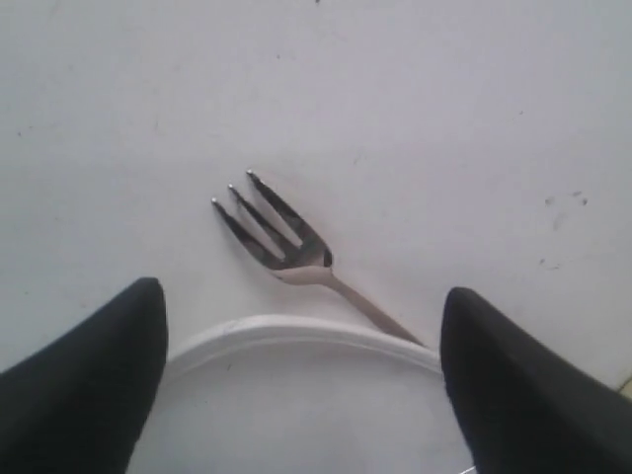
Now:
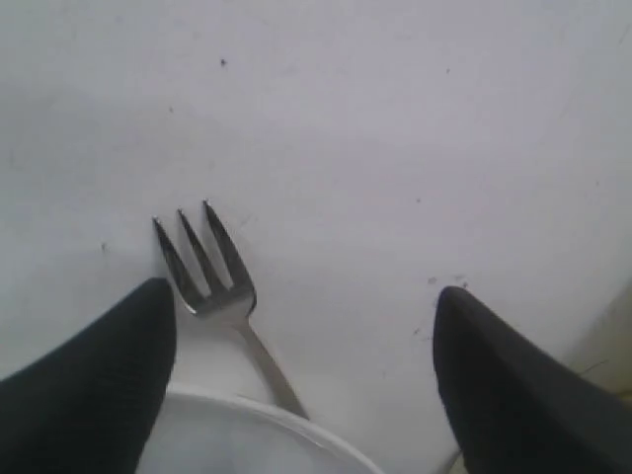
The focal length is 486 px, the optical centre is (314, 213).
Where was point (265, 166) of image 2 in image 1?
[356, 92]
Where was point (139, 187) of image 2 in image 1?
[250, 131]
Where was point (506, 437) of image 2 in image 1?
on the gripper
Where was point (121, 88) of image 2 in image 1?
[223, 38]
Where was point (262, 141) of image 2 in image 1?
[349, 67]
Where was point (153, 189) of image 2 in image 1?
[261, 131]
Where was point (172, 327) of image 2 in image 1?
on the gripper
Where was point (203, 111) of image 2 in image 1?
[294, 46]
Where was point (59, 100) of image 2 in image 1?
[174, 59]
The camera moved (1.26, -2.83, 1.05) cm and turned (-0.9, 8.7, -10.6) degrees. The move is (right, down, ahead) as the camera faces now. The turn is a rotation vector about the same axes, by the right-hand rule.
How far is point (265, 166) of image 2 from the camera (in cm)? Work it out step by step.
Match in image 1: (356, 92)
Lens distortion: small
Corrected for the turn = (356, 92) rotated by (0.9, -8.7, 10.6) degrees = (305, 88)
Shift in y = 88 − 166 = -78 px
Pixels from centre = 88 − 213 = -125 px
Depth = (focal length × move down − pixels from centre × move ahead) ÷ shift = (486 × (-2.83) − (-125) × 1.05) ÷ (-78) = (-1375.38 − (-131.25)) ÷ (-78) = -1244.13 ÷ (-78) = 16.0 cm
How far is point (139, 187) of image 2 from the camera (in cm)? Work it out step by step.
Match in image 1: (250, 131)
Lens distortion: small
Corrected for the turn = (250, 131) rotated by (0.9, -8.7, 10.6) degrees = (191, 103)
Shift in y = 103 − 187 = -84 px
Pixels from centre = 103 − 213 = -110 px
Depth = (focal length × move down − pixels from centre × move ahead) ÷ shift = (486 × (-2.83) − (-110) × 1.05) ÷ (-84) = (-1375.38 − (-115.5)) ÷ (-84) = -1259.88 ÷ (-84) = 15.0 cm
